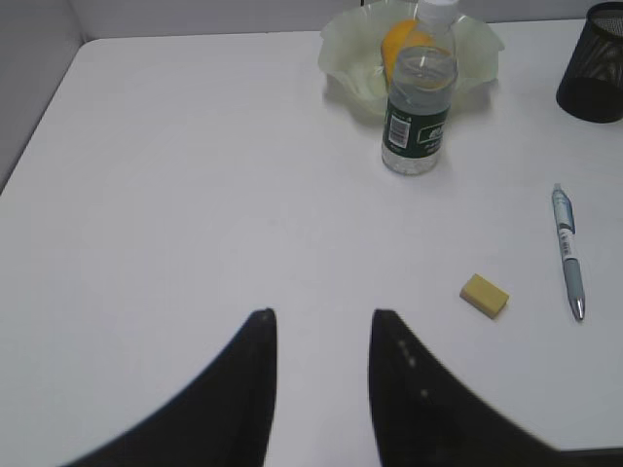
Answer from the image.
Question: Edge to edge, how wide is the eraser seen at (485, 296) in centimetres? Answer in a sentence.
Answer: The eraser seen at (485, 296) is roughly 2.3 centimetres across.

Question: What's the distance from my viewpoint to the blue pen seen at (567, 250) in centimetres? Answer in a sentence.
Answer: From the viewpoint of this photo, the blue pen seen at (567, 250) is 41.5 centimetres away.

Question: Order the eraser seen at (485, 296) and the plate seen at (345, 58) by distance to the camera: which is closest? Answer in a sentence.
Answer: Between the eraser seen at (485, 296) and the plate seen at (345, 58), the lens is nearest to the eraser.

